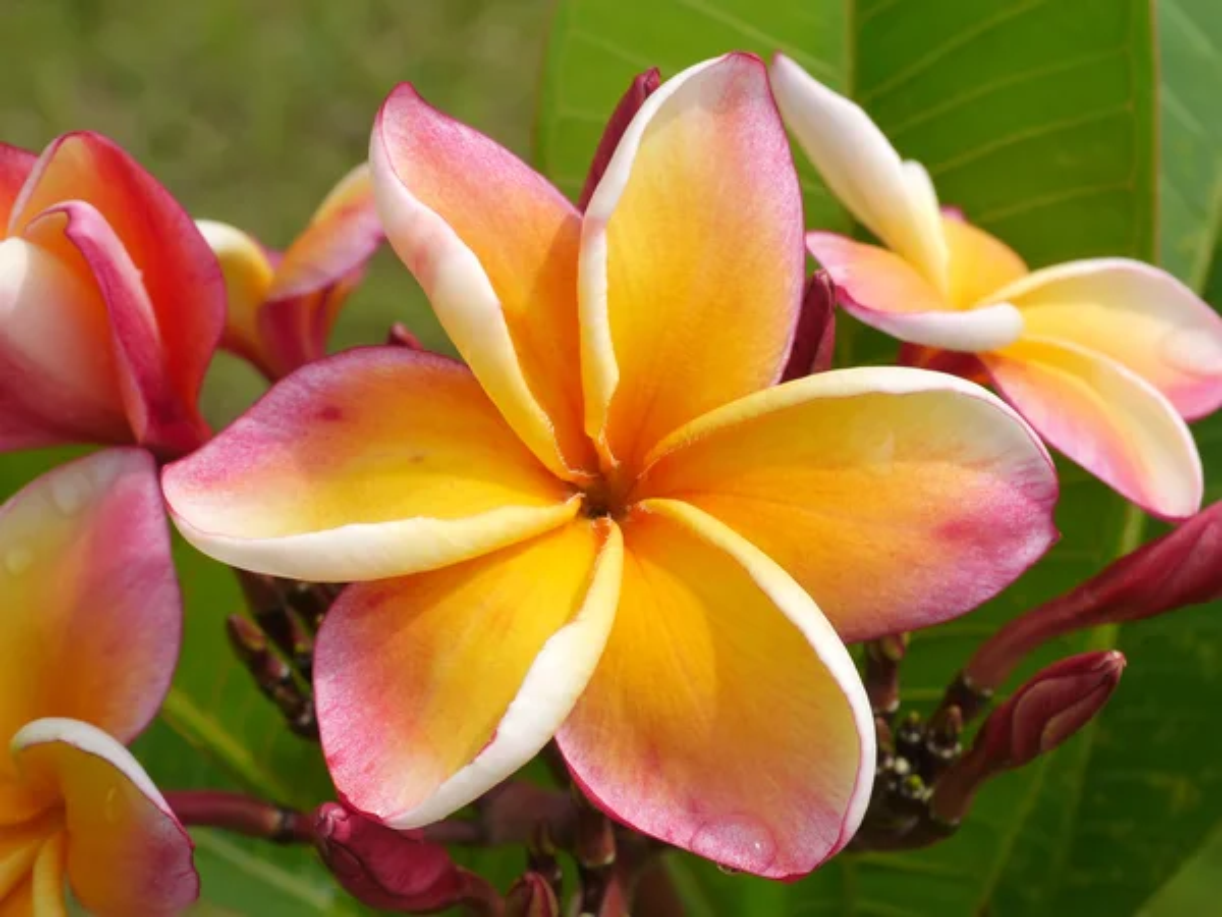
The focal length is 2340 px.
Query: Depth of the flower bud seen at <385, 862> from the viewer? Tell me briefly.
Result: Maybe 21.3 centimeters.
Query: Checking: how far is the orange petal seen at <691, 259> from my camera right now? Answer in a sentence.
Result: The orange petal seen at <691, 259> sits about 21.4 centimeters away.
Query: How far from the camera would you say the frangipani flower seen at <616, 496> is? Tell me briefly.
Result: 21.7 centimeters, roughly.
